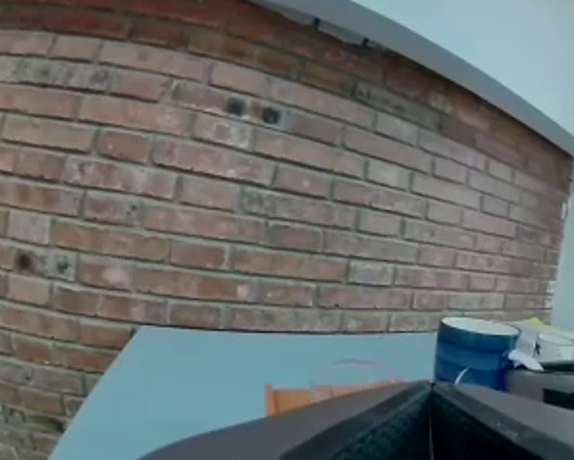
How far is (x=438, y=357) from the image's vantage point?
207mm

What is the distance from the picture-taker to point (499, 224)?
0.682 m

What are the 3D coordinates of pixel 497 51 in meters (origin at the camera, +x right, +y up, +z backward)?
(0.452, 0.455, -0.511)

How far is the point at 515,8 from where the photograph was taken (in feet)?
1.680

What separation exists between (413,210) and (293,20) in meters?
0.513

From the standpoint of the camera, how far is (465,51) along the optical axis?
19.79 inches

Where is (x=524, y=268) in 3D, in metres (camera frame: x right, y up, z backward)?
(0.733, -0.122, -0.702)

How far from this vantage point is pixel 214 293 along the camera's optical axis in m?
0.604

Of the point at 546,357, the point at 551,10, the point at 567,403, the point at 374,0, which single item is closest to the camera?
the point at 567,403

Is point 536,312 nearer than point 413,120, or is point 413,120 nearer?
point 413,120

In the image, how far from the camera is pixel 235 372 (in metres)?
0.452

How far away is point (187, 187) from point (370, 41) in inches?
20.00

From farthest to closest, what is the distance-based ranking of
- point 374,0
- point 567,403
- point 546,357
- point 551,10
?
point 551,10
point 374,0
point 546,357
point 567,403

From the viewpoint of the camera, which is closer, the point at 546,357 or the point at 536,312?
the point at 546,357

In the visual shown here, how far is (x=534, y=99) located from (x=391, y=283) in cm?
62.3

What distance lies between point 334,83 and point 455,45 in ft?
0.916

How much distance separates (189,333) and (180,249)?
0.518 feet

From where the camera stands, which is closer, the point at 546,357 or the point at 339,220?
the point at 546,357

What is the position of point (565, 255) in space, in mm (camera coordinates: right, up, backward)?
(963, -84, -707)

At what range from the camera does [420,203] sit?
2.128 feet

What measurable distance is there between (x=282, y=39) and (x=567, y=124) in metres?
0.805

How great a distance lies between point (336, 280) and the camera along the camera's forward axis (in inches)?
24.89

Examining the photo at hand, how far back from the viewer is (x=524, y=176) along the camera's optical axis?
688 millimetres
